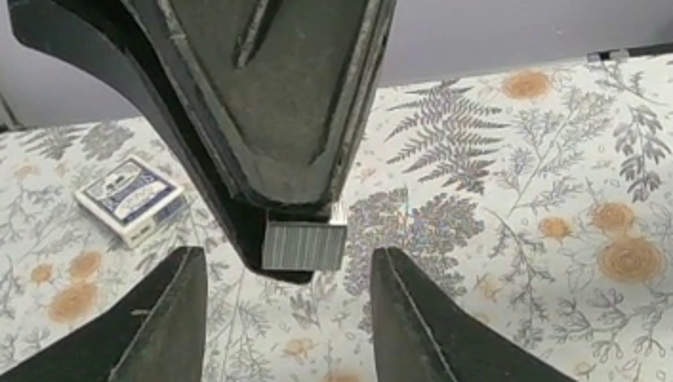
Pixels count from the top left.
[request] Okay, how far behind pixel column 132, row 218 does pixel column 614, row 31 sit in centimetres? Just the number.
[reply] 10.1
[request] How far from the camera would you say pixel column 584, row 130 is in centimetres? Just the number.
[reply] 64.0
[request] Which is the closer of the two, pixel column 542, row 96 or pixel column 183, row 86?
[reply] pixel column 183, row 86
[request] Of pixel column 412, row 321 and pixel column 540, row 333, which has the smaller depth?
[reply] pixel column 412, row 321
